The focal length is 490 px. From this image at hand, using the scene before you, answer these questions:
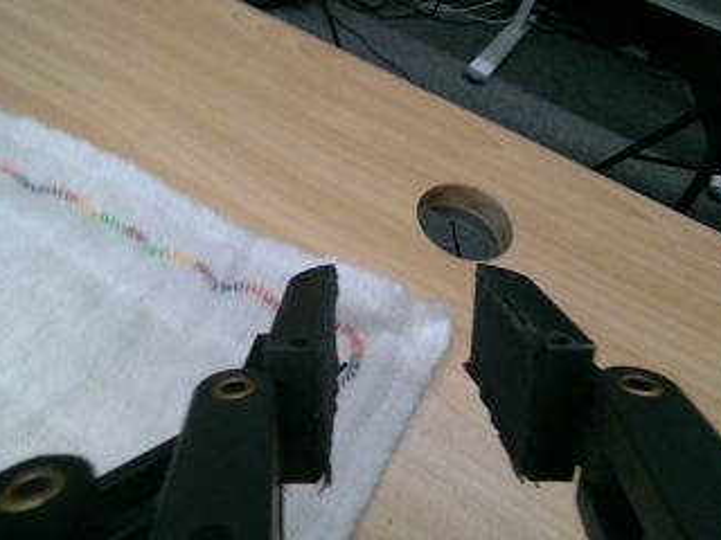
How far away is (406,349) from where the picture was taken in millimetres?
198

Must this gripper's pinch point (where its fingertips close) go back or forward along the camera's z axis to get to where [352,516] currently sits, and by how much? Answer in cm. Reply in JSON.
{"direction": "forward", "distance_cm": 4.8}

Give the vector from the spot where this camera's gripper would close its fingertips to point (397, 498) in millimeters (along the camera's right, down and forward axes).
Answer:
(3, 71, 53)

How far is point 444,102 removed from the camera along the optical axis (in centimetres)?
29.9

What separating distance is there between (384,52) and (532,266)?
1.445 meters

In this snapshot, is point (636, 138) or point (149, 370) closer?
point (149, 370)

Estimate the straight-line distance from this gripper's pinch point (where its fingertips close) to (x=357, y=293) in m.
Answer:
0.097

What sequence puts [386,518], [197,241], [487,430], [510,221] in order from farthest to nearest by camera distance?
1. [510,221]
2. [197,241]
3. [487,430]
4. [386,518]

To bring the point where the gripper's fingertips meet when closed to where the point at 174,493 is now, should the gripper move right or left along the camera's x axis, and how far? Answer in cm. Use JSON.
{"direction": "left", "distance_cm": 2.9}

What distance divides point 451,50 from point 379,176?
153.3 cm

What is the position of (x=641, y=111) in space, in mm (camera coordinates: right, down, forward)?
(936, -530, 1616)

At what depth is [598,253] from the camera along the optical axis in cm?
25.0

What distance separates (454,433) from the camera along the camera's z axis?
18.3 cm

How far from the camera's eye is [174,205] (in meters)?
0.217

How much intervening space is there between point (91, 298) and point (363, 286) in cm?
10.7

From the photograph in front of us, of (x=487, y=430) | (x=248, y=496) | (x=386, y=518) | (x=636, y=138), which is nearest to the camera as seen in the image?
(x=248, y=496)

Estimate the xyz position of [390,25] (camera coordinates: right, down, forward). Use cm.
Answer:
(10.1, -80.8, 161.1)

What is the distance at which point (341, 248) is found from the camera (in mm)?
221

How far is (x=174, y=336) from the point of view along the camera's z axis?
0.601ft

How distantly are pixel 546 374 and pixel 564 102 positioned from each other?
5.592ft

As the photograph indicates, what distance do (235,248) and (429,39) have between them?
1.613 m

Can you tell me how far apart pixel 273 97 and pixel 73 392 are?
0.591ft

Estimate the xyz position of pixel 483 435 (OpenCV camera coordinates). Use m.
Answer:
(0.046, 0.062, 0.184)

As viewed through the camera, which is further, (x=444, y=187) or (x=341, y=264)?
(x=444, y=187)

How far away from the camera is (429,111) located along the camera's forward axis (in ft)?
0.954

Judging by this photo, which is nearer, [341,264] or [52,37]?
[341,264]

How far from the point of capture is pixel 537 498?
6.87 inches
